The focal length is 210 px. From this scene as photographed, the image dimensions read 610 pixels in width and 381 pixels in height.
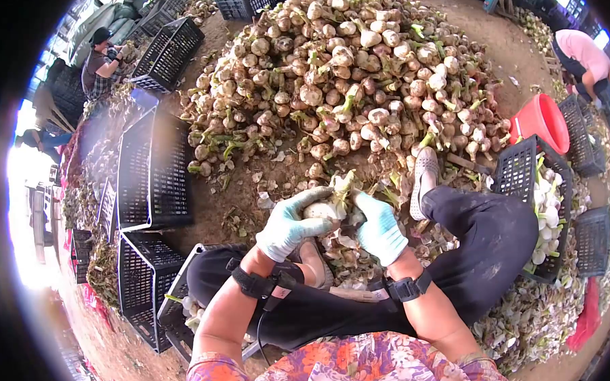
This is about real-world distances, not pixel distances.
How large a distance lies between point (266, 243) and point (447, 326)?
28.9 centimetres

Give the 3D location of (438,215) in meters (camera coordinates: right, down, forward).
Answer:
(0.316, 0.059, 0.422)

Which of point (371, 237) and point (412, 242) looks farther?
point (412, 242)

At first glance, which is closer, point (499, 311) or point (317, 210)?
point (317, 210)

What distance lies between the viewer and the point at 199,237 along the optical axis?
71.8 cm

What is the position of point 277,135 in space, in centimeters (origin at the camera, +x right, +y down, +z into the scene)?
(-9.3, -18.3, 67.9)

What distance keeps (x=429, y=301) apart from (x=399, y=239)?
0.107m

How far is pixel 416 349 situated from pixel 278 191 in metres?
0.582

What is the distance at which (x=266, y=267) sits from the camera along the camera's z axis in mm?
287

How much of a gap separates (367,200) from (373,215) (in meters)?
0.024

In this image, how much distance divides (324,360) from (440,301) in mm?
185

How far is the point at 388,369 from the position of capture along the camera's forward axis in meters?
0.176

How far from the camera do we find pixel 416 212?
54.5 cm

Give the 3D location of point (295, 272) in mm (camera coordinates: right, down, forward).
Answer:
(-27, 196, 473)

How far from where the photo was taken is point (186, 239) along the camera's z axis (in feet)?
2.357

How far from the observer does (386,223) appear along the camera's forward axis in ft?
0.879

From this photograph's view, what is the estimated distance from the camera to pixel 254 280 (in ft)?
0.901

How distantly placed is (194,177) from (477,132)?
104.6 centimetres

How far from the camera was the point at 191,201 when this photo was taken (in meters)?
0.736

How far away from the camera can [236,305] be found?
258 millimetres
